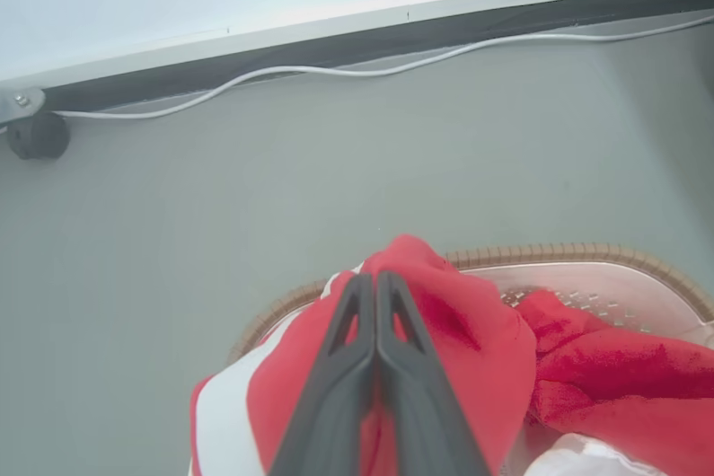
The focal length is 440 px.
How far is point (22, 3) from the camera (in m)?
0.43
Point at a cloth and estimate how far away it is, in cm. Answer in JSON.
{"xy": [639, 390], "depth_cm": 25.6}
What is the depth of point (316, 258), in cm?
44.8
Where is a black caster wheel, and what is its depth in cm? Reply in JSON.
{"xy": [39, 132], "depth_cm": 50.2}
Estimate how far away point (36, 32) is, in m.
0.46
